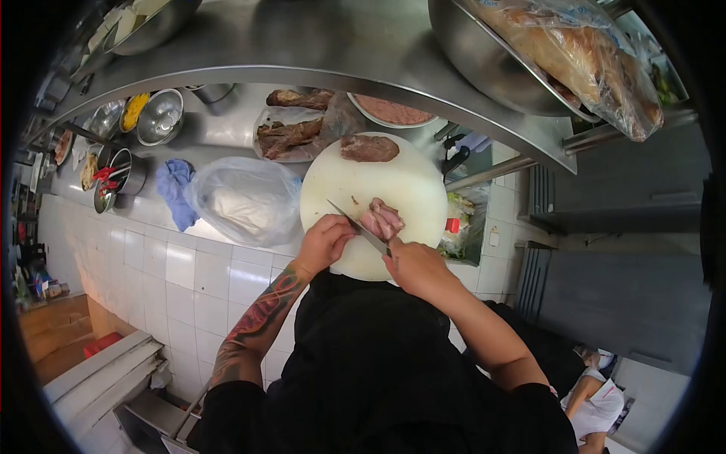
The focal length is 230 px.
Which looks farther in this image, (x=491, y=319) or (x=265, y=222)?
(x=265, y=222)

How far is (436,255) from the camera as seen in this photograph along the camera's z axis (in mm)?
386

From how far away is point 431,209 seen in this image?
22.04 inches

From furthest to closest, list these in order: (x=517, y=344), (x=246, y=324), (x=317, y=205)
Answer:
(x=317, y=205) → (x=246, y=324) → (x=517, y=344)

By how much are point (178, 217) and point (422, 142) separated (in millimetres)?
797

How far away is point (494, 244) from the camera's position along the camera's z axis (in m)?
1.65

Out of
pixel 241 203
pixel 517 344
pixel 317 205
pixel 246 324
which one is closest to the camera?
pixel 517 344

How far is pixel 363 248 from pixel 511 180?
1.73 meters

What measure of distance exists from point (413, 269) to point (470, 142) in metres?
0.40

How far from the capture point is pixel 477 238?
3.134ft

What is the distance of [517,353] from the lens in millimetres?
295

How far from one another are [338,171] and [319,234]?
0.17 m

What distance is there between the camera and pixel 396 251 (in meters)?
0.40

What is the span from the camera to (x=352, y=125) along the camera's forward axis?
23.06 inches

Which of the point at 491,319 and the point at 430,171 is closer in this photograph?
the point at 491,319

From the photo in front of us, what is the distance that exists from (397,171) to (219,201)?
50.5cm

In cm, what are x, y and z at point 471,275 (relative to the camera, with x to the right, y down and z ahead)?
(80.2, 32.1, 159.5)

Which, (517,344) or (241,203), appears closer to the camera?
(517,344)

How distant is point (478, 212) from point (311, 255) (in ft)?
2.70

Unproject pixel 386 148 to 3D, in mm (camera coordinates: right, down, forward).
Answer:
(53, -199, 526)

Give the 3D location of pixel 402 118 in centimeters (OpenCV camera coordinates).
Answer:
(10.7, -31.8, 59.0)

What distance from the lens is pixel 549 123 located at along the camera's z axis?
0.679 feet

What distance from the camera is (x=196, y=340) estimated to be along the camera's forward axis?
1201 millimetres
